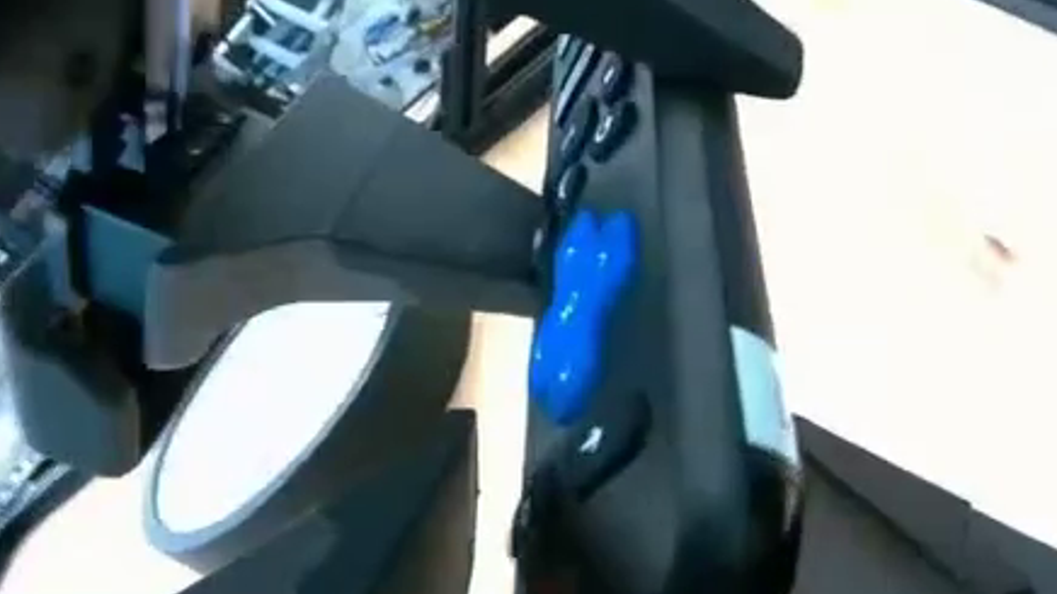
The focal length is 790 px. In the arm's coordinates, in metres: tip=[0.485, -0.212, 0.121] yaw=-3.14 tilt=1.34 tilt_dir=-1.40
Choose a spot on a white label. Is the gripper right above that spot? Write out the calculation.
White label: pixel (767, 418)
Going straight down, the gripper lands: below the picture
Offset right in the picture ≈ 0.025 m
Offset up in the picture ≈ -0.025 m, after correcting for the viewing angle (in raw pixels, the point is above the landing spot)
Picture right, in the arm's axes = (cos(yaw), sin(yaw)) = (cos(-3.14), sin(-3.14)) = (-1.000, -0.002)
Picture up, in the arm's axes = (-sin(yaw), cos(yaw)) = (0.002, -1.000)
Move = offset right × picture right + offset up × picture up = 0.025 × (-1.000, -0.002) + (-0.025) × (0.002, -1.000) = (-0.025, 0.025) m
New position = tip + move = (0.485, -0.212) + (-0.025, 0.025) = (0.460, -0.187) m
Length of the move = √((-0.025)² + 0.025²) = 0.035 m
Lined up (within 0.02 m)? 0.035 ≥ 0.02, so no
